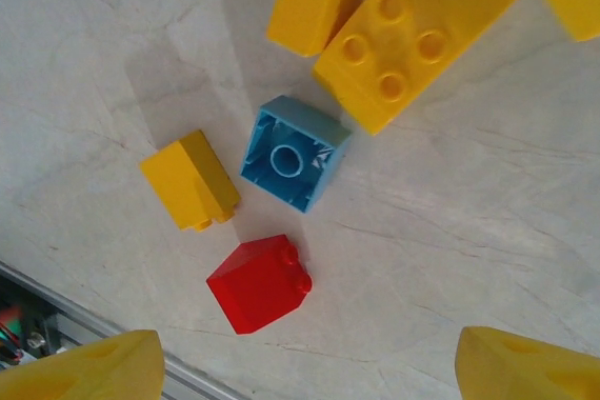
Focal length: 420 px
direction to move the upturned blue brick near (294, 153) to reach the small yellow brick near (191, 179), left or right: left
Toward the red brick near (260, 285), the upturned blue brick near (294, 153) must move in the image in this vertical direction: down.
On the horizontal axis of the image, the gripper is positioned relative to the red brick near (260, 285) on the right.
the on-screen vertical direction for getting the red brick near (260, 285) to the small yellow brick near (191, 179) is up
